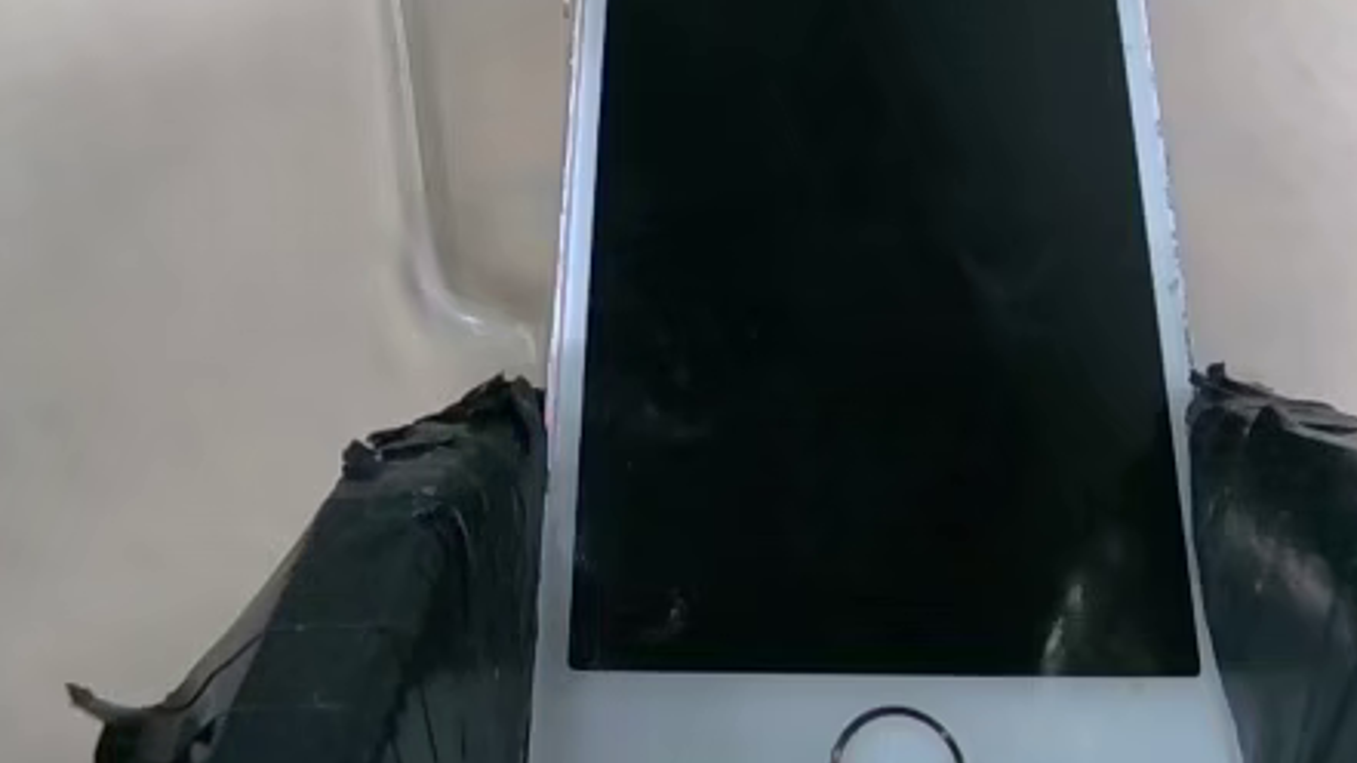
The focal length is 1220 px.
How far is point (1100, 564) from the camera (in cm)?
9.7
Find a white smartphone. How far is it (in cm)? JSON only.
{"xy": [875, 644], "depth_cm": 9.4}
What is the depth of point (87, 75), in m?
0.146
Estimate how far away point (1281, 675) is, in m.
0.082
